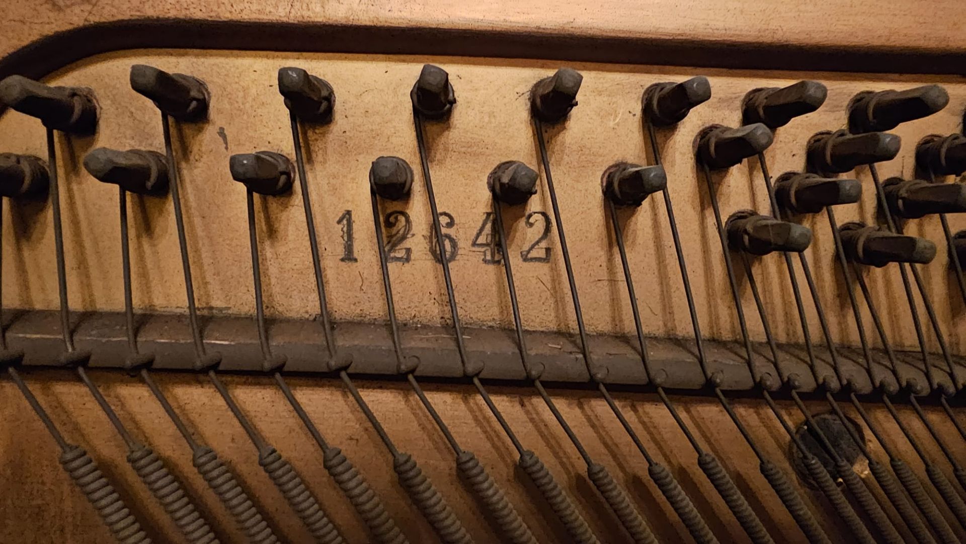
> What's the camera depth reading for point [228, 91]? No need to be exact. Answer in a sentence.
The estimated depth of point [228, 91] from the camera is 14 centimetres.
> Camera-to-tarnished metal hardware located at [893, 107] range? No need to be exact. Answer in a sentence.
In this image, the depth of the tarnished metal hardware located at [893, 107] is roughly 14 centimetres.
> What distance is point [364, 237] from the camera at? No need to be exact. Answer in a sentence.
Point [364, 237] has a depth from the camera of 14 centimetres.
